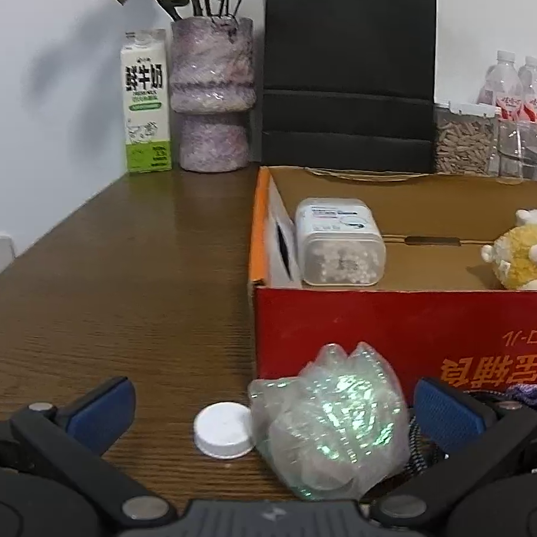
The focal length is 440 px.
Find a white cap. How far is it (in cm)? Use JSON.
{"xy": [224, 428], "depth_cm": 19.0}
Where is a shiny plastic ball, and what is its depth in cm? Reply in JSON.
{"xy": [329, 433], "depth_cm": 14.5}
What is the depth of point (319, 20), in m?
0.556
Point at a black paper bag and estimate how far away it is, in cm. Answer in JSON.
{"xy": [350, 66], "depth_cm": 57.9}
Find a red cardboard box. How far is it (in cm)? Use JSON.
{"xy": [456, 330], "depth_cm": 18.5}
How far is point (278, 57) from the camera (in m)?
0.581
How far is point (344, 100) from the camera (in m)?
0.598
